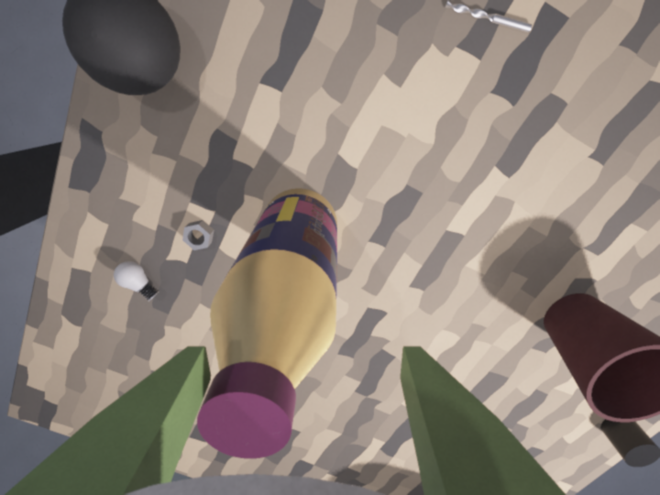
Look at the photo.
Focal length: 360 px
[INFO] the cup vs the cylinder nearest fingers: cup
[INFO] the surface at column 354, row 449 ahead of fingertips along the tool axis (centimeters): 17.0
[INFO] finger-to-bulb gap (centimeters): 21.8
